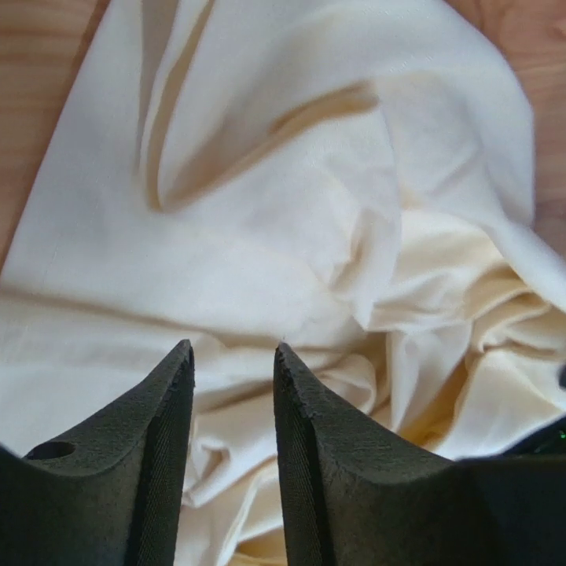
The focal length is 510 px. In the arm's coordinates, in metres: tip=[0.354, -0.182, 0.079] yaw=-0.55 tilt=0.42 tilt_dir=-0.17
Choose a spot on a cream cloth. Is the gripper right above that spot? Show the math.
Cream cloth: pixel (281, 197)
Going straight down, the gripper lands at: (170, 237)
Gap right in the image ≈ 0.042 m
Gap up in the image ≈ 0.013 m
Image right, in the arm's axes = (cos(yaw), sin(yaw)) = (cos(-0.55), sin(-0.55)) = (0.853, -0.523)
Image up, in the arm's axes = (-sin(yaw), cos(yaw)) = (0.523, 0.853)
Move = gap right * image right + gap up * image up = 0.042 * (0.853, -0.523) + 0.013 * (0.523, 0.853) = (0.043, -0.011) m
Goal = tip + move = (0.354, -0.182) + (0.043, -0.011) = (0.397, -0.193) m
Distance to move = sqrt(0.043^2 + (-0.011)^2) = 0.044 m
Lined up (within 0.02 m)? 0.044 >= 0.02, so no
